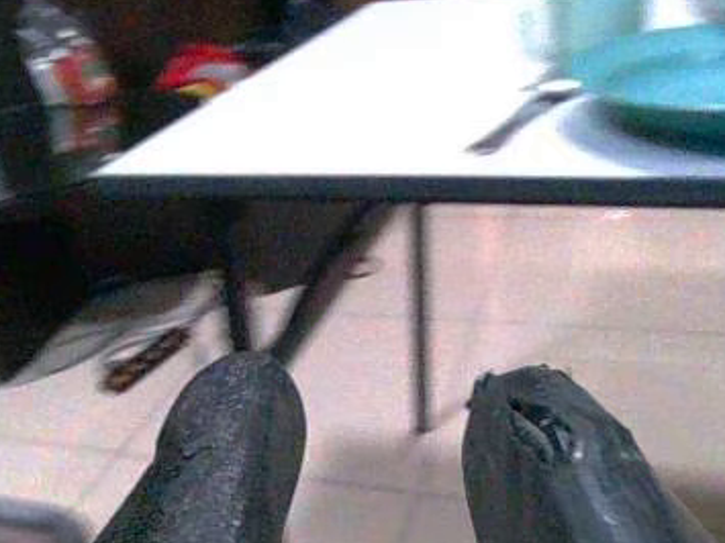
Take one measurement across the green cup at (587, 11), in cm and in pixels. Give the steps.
Actual size ≈ 7.2 cm
Opposite edges: (549, 17), (649, 3)
Size in the image = sqrt((649 - 549)^2 + (17 - 3)^2) = 101 px
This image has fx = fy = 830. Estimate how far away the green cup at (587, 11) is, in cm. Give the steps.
Depth = focal length * actual size / size in the image = 830 * 7.2 / 101 = 59.2 cm
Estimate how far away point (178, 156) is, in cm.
58.8
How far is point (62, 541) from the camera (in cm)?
67.5
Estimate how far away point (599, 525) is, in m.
0.066
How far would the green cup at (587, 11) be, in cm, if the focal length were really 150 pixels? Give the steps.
Depth = focal length * actual size / size in the image = 150 * 7.2 / 101 = 10.7 cm
